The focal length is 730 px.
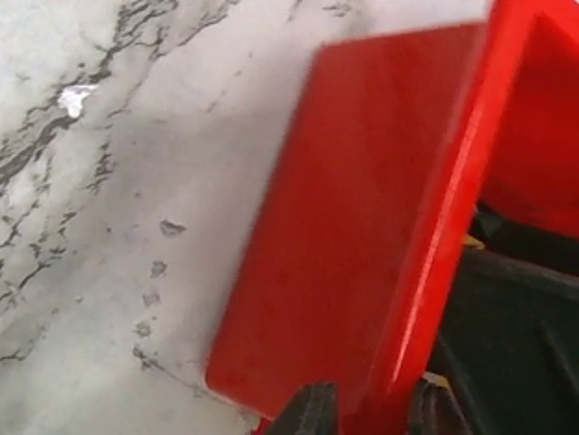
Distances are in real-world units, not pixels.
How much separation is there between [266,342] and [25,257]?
5.9 cm

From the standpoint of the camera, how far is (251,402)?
18.3cm

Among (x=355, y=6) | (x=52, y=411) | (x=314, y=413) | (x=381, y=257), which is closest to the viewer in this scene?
(x=314, y=413)

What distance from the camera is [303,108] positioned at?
210mm

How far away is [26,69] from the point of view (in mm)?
175

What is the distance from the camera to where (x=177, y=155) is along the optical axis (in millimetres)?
196

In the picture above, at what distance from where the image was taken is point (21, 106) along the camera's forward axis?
0.175 metres

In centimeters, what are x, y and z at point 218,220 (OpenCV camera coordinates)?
(-1.9, 0.1, 20.3)

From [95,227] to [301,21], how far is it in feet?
0.265

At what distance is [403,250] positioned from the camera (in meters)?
0.156

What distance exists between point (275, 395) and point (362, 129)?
0.225ft

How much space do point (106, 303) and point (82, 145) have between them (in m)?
0.038

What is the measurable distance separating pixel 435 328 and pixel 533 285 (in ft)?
0.077

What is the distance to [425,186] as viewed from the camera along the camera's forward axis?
158 mm

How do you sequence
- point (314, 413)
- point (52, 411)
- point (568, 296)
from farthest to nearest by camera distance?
point (52, 411)
point (568, 296)
point (314, 413)

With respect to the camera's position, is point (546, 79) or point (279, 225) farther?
point (279, 225)

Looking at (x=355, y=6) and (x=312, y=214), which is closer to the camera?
(x=312, y=214)

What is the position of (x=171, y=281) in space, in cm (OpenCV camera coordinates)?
(-3.0, 1.7, 19.8)

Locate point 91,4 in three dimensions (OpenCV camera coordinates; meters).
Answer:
(-0.044, -0.048, 0.182)

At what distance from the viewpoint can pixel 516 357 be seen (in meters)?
0.148

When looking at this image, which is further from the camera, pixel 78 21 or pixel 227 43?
pixel 227 43

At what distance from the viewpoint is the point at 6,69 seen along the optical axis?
6.81 inches

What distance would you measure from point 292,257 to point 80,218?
0.051 m
